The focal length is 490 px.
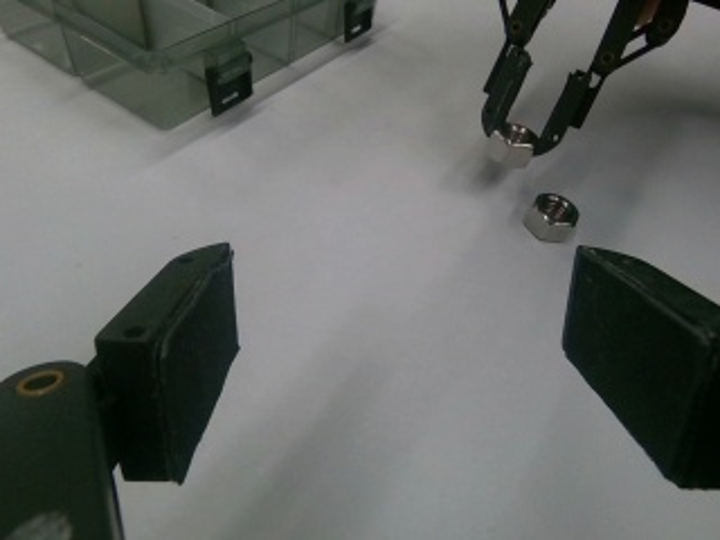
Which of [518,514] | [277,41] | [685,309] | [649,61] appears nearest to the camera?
[685,309]

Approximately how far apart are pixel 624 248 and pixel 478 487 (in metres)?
0.146

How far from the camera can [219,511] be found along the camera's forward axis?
137 mm

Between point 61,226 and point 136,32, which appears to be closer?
point 61,226

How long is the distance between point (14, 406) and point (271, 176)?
0.581ft

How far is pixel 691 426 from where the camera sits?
7.0cm

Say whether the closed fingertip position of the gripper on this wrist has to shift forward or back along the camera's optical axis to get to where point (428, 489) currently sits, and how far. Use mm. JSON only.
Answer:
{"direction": "forward", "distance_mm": 38}

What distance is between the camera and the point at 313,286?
0.192m

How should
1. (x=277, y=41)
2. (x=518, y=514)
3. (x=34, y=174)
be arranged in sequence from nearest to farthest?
(x=518, y=514), (x=34, y=174), (x=277, y=41)

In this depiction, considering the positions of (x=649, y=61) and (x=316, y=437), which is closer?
(x=316, y=437)

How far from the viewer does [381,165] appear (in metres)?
0.245

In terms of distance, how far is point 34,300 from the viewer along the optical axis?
0.169 metres

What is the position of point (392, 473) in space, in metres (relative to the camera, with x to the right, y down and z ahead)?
(0.010, 0.063, 0.152)

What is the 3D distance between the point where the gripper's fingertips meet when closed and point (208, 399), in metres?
0.048

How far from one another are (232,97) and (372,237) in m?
0.103

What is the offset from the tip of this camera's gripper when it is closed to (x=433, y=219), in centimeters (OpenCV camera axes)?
(2.6, -2.5, 11.5)

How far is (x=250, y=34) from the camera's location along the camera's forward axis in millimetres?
239

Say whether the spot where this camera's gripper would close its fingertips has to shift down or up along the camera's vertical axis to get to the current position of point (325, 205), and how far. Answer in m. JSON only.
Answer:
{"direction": "up", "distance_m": 0.031}

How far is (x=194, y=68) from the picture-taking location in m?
0.224

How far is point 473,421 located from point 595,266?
9.4 centimetres

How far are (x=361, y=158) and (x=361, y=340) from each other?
106mm

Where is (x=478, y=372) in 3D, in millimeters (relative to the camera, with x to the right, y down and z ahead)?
(43, 37, 179)

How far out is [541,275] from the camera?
0.215m

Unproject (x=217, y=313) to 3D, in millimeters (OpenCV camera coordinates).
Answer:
(-26, 8, 90)

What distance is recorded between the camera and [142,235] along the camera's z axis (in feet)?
0.636

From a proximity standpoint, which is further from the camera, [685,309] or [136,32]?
[136,32]

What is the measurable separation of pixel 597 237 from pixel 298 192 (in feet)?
0.478
